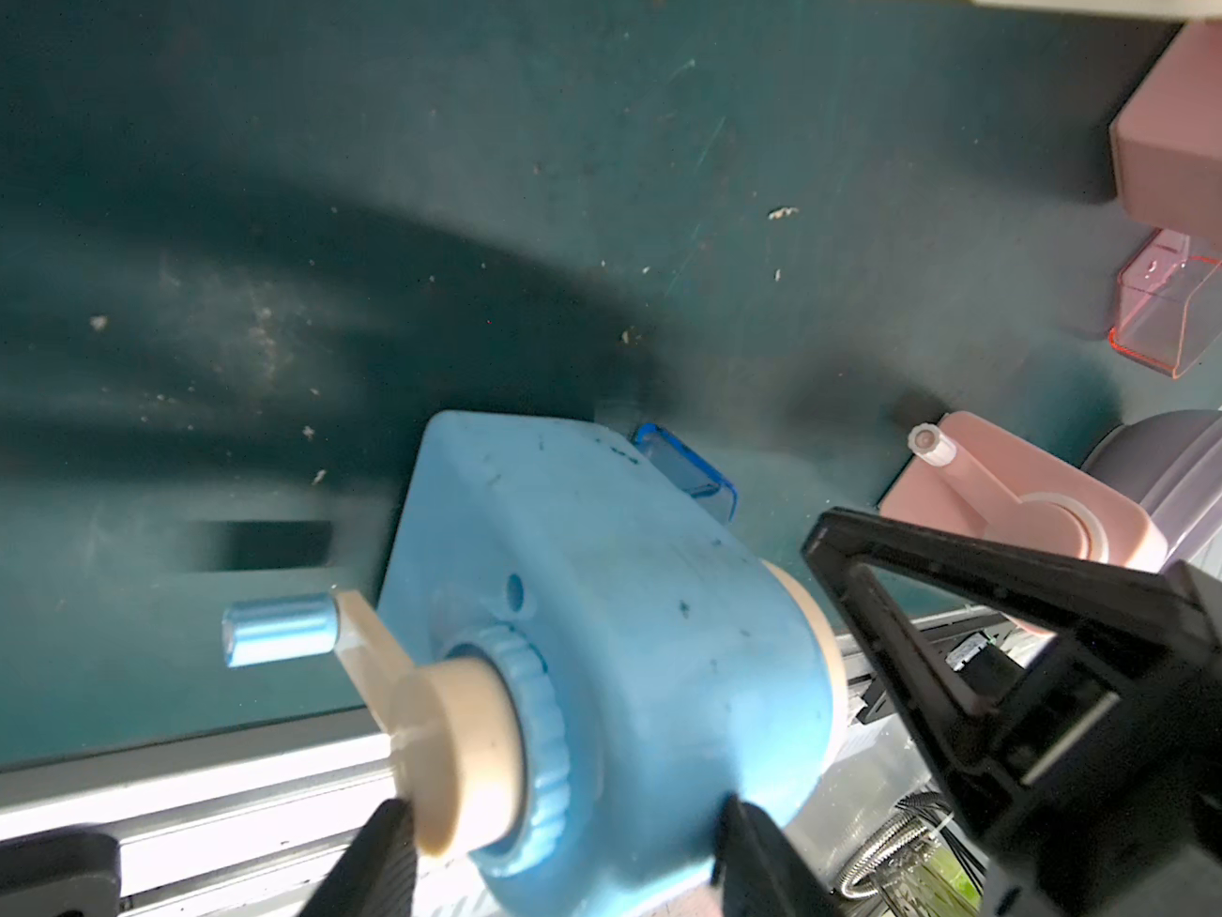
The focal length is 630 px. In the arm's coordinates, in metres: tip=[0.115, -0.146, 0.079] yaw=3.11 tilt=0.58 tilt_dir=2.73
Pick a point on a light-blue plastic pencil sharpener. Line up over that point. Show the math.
Light-blue plastic pencil sharpener: pixel (603, 618)
Going straight down, the gripper lands at: (570, 843)
Error right in the image ≈ 0.011 m
Error up in the image ≈ 0.032 m
Image right, in the arm's axes = (cos(yaw), sin(yaw)) = (cos(3.11), sin(3.11)) = (-1.000, 0.032)
Image up, in the arm's axes = (-sin(yaw), cos(yaw)) = (-0.032, -1.000)
Move = error right · image right + error up · image up = 0.011 · (-1.000, 0.032) + 0.032 · (-0.032, -1.000) = (-0.012, -0.032) m
New position = tip + move = (0.115, -0.146) + (-0.012, -0.032) = (0.103, -0.178) m
Length of the move = √((-0.012)² + (-0.032)²) = 0.034 m
Lined up to begin with (within 0.02 m)? 0.034 ≥ 0.02, so no
